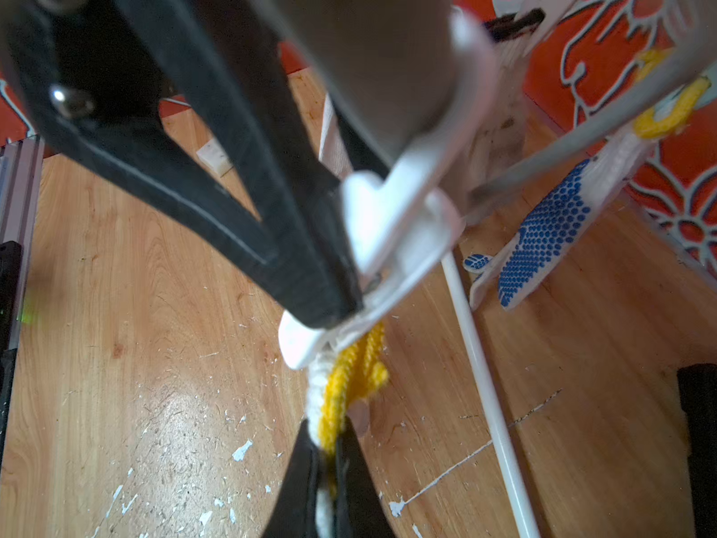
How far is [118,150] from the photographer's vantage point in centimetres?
5.7

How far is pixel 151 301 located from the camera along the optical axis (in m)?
0.33

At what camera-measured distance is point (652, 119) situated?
14.9 cm

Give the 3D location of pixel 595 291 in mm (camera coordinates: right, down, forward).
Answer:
(237, 20, 334)

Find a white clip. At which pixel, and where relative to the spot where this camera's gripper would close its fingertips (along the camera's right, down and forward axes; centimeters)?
[394,223], offset (1.6, -5.6, -4.3)

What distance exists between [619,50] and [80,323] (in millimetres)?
675

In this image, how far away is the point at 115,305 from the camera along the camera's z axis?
0.33 m

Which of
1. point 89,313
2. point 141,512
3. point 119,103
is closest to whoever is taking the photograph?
point 119,103

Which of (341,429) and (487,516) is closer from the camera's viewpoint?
(341,429)

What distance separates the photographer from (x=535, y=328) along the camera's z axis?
318mm

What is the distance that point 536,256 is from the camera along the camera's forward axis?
0.22 metres

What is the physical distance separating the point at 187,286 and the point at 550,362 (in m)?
0.39

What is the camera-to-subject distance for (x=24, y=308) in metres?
0.33

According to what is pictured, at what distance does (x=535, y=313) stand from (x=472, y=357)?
0.08 metres

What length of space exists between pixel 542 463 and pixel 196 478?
299mm

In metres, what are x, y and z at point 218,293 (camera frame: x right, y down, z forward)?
(-0.164, 0.027, 0.333)

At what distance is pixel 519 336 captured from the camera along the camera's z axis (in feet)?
1.03

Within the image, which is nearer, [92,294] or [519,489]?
[519,489]
